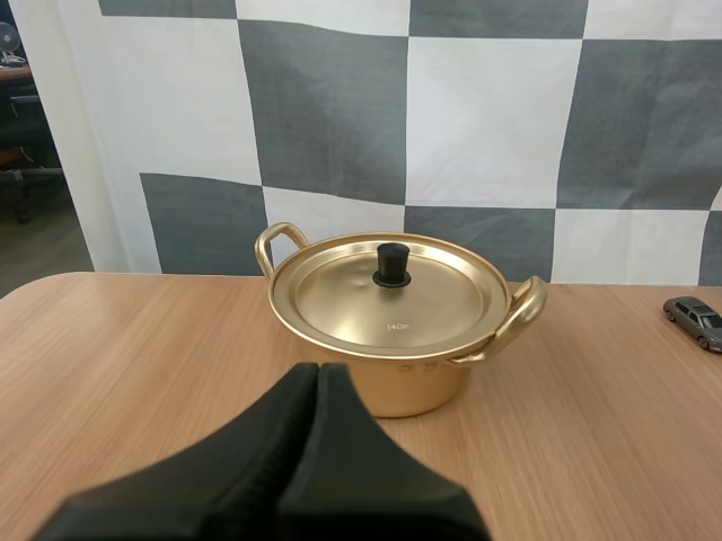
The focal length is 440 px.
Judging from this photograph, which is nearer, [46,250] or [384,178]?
[384,178]

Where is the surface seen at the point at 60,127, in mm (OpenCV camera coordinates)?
(-333, -153, 468)

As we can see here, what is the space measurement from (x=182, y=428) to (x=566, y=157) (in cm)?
41.7

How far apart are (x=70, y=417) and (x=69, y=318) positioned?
0.138 meters

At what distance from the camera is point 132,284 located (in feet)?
1.502

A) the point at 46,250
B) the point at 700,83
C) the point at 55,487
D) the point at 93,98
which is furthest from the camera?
the point at 46,250

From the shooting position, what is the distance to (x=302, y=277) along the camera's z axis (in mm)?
340

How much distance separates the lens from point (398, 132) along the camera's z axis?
1.418ft

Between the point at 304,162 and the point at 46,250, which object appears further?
the point at 46,250

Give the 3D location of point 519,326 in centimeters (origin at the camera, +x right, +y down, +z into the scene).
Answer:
(9.0, 3.4, 26.3)

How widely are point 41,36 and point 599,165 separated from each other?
22.37 inches

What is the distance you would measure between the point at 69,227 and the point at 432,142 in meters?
2.757

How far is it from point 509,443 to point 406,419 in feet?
0.226

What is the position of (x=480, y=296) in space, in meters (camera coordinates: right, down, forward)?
(0.078, 0.019, 0.309)

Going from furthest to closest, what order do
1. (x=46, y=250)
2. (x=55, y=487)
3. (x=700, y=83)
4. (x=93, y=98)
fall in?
(x=46, y=250) > (x=93, y=98) > (x=700, y=83) > (x=55, y=487)

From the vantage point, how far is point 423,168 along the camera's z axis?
44.1 centimetres

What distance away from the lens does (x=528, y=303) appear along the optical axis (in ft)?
0.866

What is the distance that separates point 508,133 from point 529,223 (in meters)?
0.095

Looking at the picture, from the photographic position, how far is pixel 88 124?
47.8cm

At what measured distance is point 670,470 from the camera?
26.6cm

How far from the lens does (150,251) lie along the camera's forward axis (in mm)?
556

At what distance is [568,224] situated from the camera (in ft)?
1.496

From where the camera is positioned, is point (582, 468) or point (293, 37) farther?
point (293, 37)
